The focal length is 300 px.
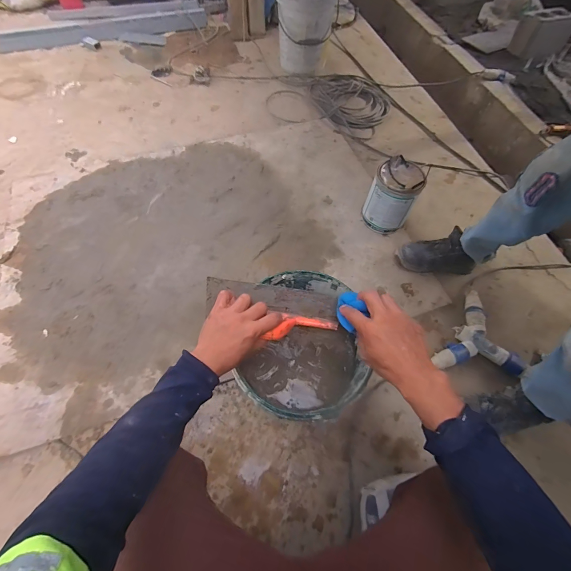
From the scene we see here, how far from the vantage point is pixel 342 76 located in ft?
5.462

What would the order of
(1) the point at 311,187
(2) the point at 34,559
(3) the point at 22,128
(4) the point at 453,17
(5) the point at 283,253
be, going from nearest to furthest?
(2) the point at 34,559 < (5) the point at 283,253 < (1) the point at 311,187 < (3) the point at 22,128 < (4) the point at 453,17

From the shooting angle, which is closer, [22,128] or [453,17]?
[22,128]

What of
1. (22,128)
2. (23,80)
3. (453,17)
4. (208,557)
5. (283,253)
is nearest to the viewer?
(208,557)

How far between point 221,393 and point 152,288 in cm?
40.5

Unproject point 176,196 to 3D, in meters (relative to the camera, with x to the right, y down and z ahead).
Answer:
(-0.427, -0.347, 1.193)

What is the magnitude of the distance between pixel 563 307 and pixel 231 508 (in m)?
1.190

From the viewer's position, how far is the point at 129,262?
1.035 m

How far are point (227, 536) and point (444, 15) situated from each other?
297.5 cm

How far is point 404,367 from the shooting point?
1.346ft

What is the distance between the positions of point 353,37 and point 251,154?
4.203ft

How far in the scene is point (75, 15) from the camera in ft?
6.342

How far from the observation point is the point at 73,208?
1.157 m

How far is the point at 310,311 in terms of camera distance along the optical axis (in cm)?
56.9

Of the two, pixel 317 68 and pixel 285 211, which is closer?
pixel 285 211

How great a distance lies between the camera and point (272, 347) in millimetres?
751

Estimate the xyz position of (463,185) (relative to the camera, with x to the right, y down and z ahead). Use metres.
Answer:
(0.746, -0.418, 1.277)

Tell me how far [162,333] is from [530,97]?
2194mm

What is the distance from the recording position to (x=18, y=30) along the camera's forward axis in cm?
185.3

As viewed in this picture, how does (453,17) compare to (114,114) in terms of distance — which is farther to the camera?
(453,17)

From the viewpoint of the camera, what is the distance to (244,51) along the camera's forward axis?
174.8 centimetres

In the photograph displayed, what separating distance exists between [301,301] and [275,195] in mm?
772

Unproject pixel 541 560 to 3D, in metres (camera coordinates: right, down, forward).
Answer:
(0.225, 0.242, 0.268)
